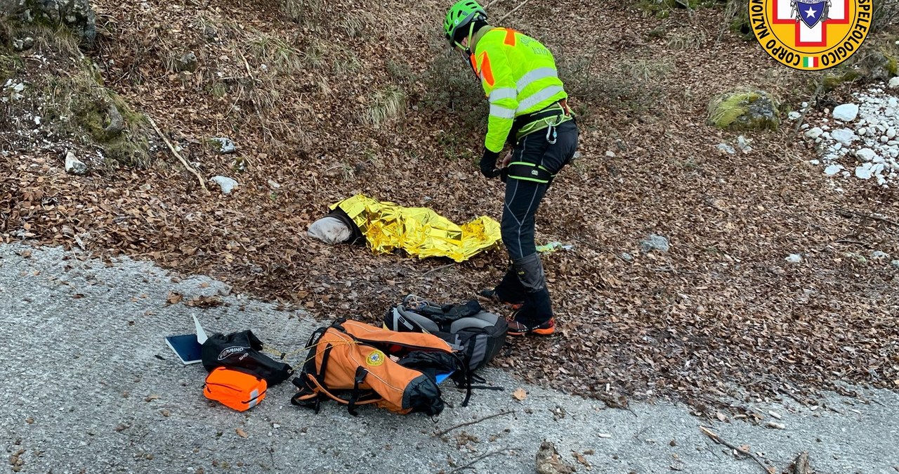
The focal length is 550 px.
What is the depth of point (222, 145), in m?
6.66
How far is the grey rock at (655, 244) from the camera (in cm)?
696.5
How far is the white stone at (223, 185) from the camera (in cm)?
617.6
